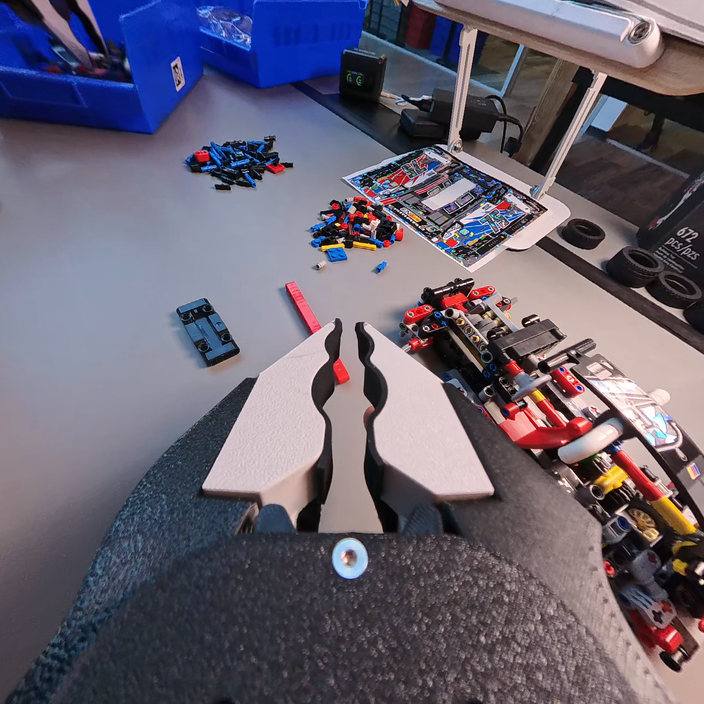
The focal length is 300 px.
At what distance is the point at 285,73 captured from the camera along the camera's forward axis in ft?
1.728

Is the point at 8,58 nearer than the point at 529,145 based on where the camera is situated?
Yes

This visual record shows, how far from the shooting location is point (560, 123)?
1530 millimetres

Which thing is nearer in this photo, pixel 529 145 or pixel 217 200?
pixel 217 200

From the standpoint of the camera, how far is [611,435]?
137 millimetres

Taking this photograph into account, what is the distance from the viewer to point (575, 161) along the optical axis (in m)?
2.324

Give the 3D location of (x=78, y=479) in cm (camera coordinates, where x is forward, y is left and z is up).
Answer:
(15.6, 14.5, -6.8)

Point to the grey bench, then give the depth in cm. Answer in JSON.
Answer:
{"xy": [95, 266], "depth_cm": 24.1}

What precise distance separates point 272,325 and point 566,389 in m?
0.219

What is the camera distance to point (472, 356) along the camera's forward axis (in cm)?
23.0

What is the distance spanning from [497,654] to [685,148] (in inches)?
172.37

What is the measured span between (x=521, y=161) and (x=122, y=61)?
257.3 cm

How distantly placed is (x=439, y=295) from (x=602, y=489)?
15.1 cm

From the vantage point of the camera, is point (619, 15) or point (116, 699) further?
point (619, 15)

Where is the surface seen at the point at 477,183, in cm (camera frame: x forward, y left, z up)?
(37.7, -16.1, 21.5)

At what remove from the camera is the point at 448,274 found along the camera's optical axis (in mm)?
290

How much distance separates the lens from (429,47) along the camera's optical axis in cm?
395.3

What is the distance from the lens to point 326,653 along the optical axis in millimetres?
40
